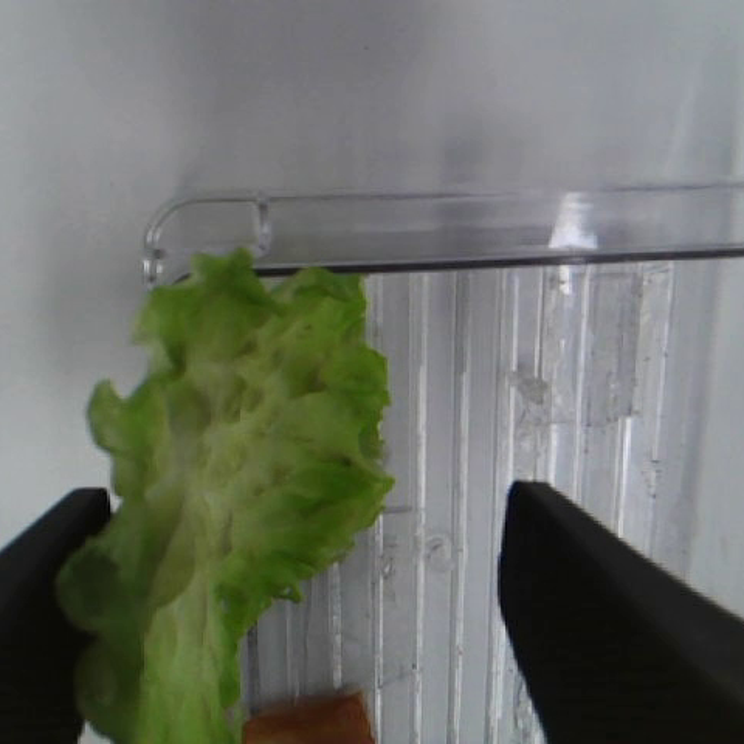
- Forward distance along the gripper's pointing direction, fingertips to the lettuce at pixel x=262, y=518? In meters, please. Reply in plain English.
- Ignoring sideways offset, the lettuce at pixel x=262, y=518 is ahead of the fingertips along the approach axis by 0.049 metres.
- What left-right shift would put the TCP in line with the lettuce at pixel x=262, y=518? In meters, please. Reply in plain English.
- The sideways correction needed to align the end effector with the lettuce at pixel x=262, y=518 is 0.009 metres to the left.
